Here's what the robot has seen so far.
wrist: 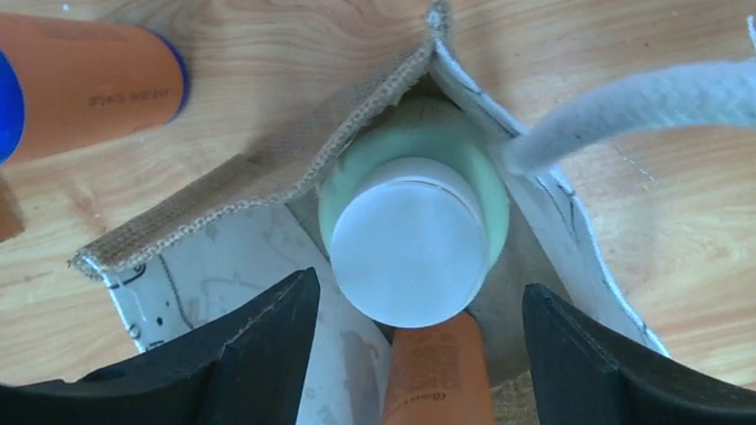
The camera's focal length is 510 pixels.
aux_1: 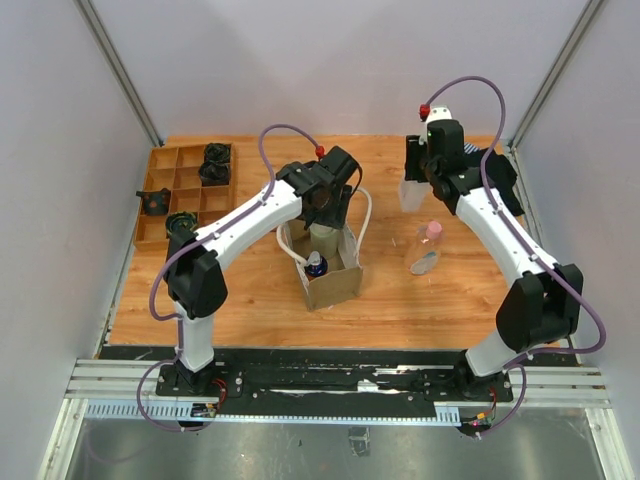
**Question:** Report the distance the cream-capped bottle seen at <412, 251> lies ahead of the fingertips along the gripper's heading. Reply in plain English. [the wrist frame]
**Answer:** The axial distance from the jaws to the cream-capped bottle seen at <412, 251> is 0.7 cm.

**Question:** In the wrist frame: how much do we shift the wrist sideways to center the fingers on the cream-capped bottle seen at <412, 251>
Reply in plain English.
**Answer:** Taken left-right from the claw, the cream-capped bottle seen at <412, 251> is located 0.2 cm to the left.

